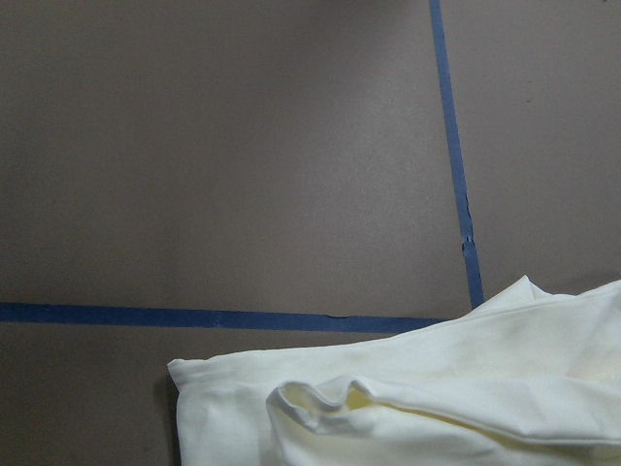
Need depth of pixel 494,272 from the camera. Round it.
0.31 m from the camera.
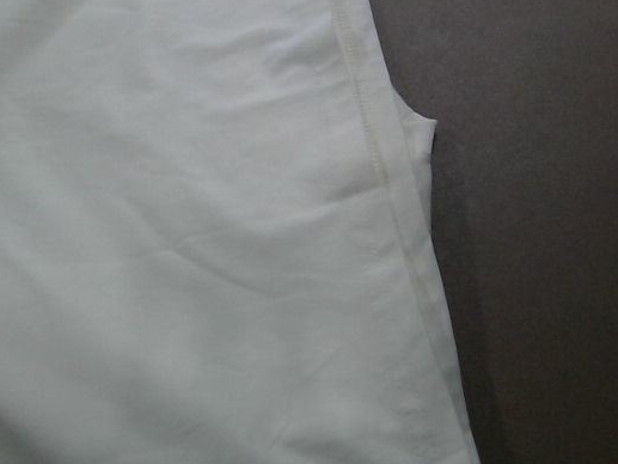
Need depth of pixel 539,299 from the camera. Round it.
0.25 m from the camera.
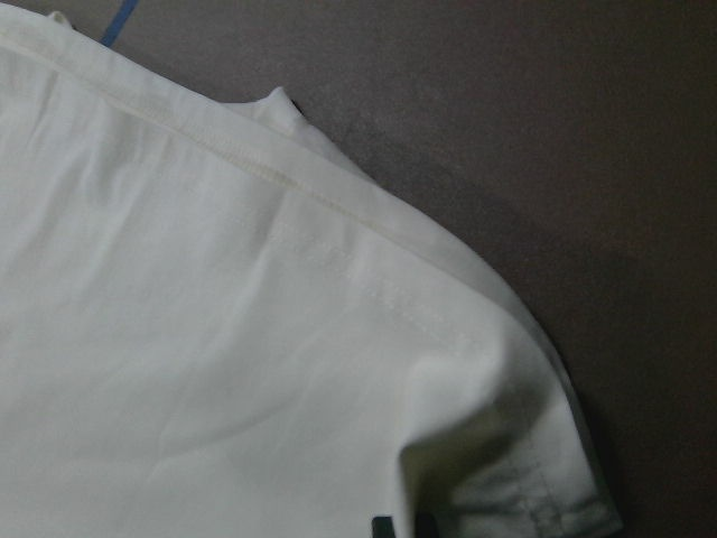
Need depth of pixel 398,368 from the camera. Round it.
0.17 m from the camera.
